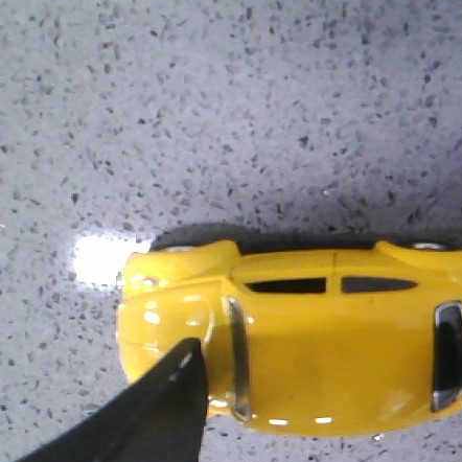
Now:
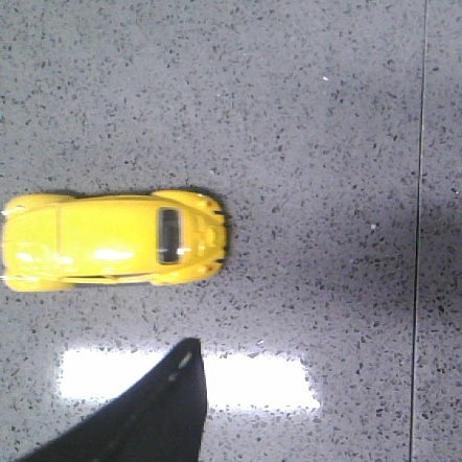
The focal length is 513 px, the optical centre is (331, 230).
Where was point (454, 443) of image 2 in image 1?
out of view
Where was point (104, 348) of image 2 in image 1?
hidden
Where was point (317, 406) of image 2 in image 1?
out of view
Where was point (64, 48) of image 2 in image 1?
out of view
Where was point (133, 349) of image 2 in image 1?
hidden
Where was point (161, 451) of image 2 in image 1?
on the gripper
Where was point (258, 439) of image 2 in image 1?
out of view
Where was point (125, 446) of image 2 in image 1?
on the gripper
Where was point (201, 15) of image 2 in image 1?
out of view
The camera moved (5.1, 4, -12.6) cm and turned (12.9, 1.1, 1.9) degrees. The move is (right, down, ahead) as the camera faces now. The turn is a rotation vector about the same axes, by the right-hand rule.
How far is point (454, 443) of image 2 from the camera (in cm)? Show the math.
In image 1: out of view, so can't triangulate
Depth by eye ~ 26.7 cm
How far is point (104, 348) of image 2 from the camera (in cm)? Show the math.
In image 1: hidden, so can't triangulate
Depth by eye ~ 26.6 cm
